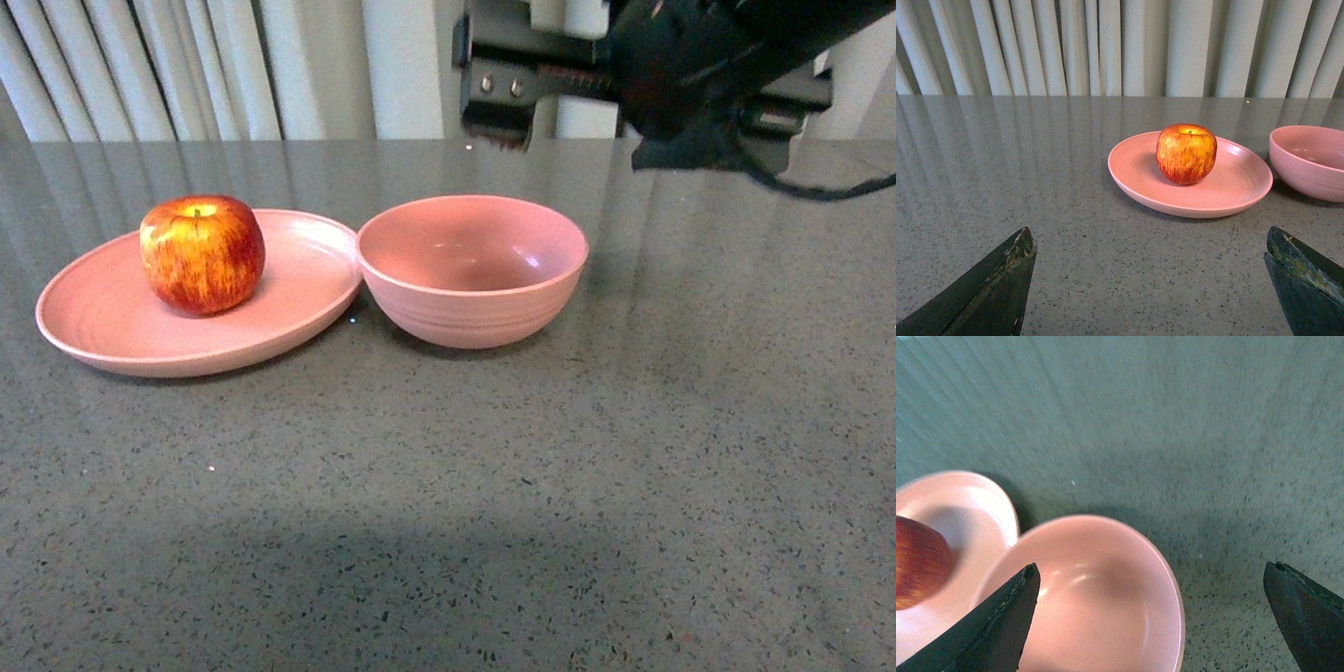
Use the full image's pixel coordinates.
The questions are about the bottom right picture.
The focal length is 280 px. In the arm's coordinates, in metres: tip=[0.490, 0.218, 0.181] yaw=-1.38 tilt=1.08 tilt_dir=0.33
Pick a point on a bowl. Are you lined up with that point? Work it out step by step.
Bowl: pixel (1098, 595)
Spot straight below the gripper: (1164, 609)
Offset right in the image: about -0.053 m
Offset up in the image: about 0.019 m
Image right, in the arm's axes = (cos(yaw), sin(yaw)) = (cos(-1.38), sin(-1.38)) = (0.190, -0.982)
Image up, in the arm's axes = (-sin(yaw), cos(yaw)) = (0.982, 0.190)
Move = offset right * image right + offset up * image up = -0.053 * (0.190, -0.982) + 0.019 * (0.982, 0.190) = (0.009, 0.056) m
New position = tip + move = (0.490, 0.218) + (0.009, 0.056) = (0.499, 0.274) m
Length of the move = sqrt(0.009^2 + 0.056^2) = 0.057 m
Lined up (within 0.02 m)? 0.057 >= 0.02, so no
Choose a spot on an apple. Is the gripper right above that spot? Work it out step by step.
Apple: pixel (917, 561)
Spot straight below the gripper: (1164, 609)
Offset right in the image: about -0.189 m
Offset up in the image: about 0.040 m
Image right, in the arm's axes = (cos(yaw), sin(yaw)) = (cos(-1.38), sin(-1.38)) = (0.190, -0.982)
Image up, in the arm's axes = (-sin(yaw), cos(yaw)) = (0.982, 0.190)
Move = offset right * image right + offset up * image up = -0.189 * (0.190, -0.982) + 0.040 * (0.982, 0.190) = (0.003, 0.193) m
New position = tip + move = (0.490, 0.218) + (0.003, 0.193) = (0.493, 0.411) m
Length of the move = sqrt(0.003^2 + 0.193^2) = 0.193 m
Lined up (within 0.02 m)? 0.193 >= 0.02, so no
